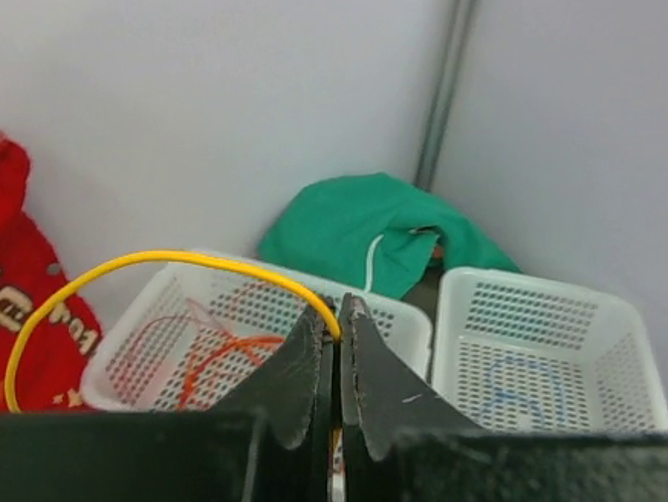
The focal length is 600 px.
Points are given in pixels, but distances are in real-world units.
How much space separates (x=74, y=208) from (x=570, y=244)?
66.8cm

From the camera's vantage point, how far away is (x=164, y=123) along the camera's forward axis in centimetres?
70.5

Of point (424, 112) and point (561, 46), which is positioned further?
point (424, 112)

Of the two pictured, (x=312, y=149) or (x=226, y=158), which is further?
(x=312, y=149)

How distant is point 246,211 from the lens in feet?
2.85

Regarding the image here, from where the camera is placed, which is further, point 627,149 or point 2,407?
point 627,149

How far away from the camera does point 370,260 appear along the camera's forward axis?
2.675ft

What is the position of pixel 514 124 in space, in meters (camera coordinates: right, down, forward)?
(0.263, -0.184, 0.865)

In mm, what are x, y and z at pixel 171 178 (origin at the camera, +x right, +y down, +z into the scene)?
(-207, -93, 759)

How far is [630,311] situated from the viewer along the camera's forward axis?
0.79 meters

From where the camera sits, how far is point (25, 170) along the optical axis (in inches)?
21.07

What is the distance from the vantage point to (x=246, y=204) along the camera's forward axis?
86.0 centimetres

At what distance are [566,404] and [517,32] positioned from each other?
0.50m

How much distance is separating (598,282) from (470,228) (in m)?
0.19

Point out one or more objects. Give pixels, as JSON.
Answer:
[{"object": "yellow wire", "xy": [145, 257]}]

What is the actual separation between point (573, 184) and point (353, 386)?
0.81m

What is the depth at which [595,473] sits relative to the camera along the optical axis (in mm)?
32

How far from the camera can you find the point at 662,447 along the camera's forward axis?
33 millimetres
